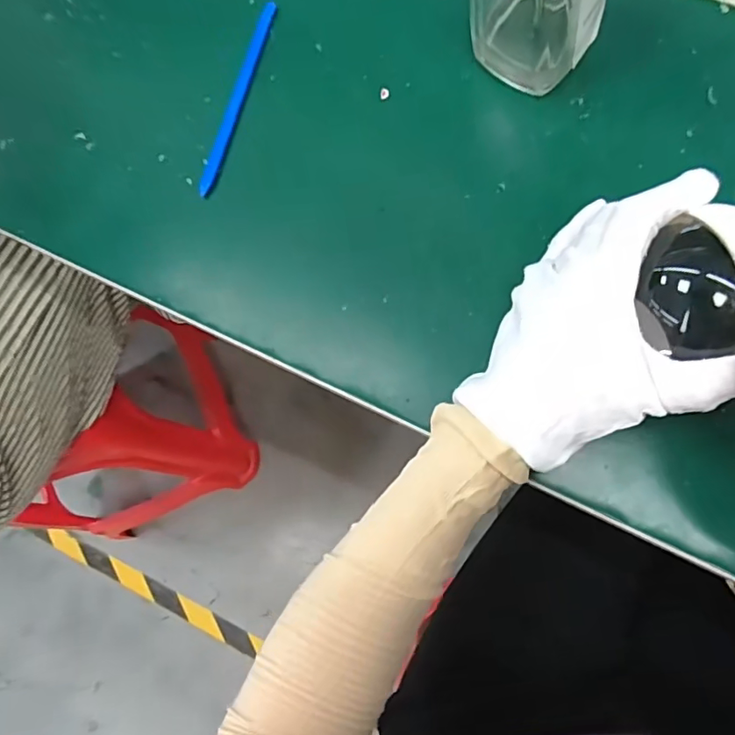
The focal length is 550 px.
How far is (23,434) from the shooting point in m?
0.593

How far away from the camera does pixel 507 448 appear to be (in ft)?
0.779

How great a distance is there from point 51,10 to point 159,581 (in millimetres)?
969

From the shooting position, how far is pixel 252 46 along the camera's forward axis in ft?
1.263

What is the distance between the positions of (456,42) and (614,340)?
0.223 metres

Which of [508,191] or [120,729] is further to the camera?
[120,729]

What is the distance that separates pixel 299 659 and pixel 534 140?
1.022 feet

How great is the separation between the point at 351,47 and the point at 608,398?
274 mm

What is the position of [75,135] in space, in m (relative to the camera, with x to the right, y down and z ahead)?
(-0.185, -0.145, 0.396)

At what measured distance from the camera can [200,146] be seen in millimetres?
376

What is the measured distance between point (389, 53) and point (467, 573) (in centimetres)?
41.8

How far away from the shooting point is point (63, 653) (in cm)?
112.7

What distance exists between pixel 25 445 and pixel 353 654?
0.494m

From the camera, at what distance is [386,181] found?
35.3cm

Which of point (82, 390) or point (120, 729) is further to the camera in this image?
point (120, 729)

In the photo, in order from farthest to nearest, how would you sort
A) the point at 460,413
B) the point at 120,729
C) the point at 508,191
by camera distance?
the point at 120,729 → the point at 508,191 → the point at 460,413

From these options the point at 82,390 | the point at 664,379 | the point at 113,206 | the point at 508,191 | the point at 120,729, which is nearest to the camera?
the point at 664,379

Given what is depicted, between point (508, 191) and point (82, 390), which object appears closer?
point (508, 191)

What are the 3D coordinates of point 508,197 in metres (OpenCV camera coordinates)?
(0.083, -0.096, 0.324)

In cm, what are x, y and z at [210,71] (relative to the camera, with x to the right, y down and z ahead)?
(-9.6, -18.3, 38.5)

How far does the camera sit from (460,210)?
13.16 inches

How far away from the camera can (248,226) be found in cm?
36.0

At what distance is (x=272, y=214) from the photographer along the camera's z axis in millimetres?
361
